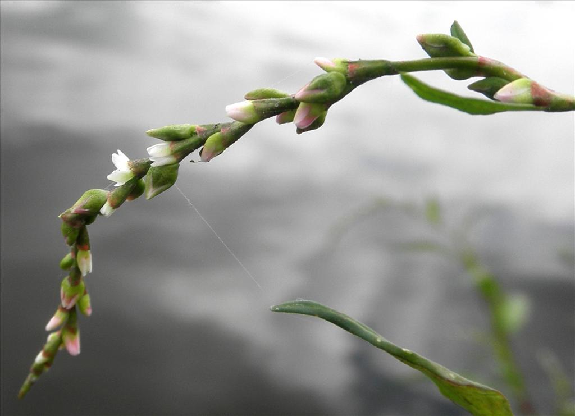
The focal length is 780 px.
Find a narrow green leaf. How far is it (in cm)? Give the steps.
Pixel: (461, 100)
Edges: (401, 78), (542, 109)
Size in the image = √((542 - 401)² + (109 - 78)²) = 144 px
Real size ≈ 1.0 cm
Depth = focal length × real size / size in the image = 780 × 1.0 / 144 = 5.4 cm
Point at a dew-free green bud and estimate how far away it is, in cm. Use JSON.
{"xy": [442, 45], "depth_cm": 5.7}
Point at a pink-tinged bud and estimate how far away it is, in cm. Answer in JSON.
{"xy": [525, 93], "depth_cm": 5.5}
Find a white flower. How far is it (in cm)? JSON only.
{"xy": [121, 169], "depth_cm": 6.2}
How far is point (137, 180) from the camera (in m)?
0.063
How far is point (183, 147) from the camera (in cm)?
6.0
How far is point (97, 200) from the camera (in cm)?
6.3
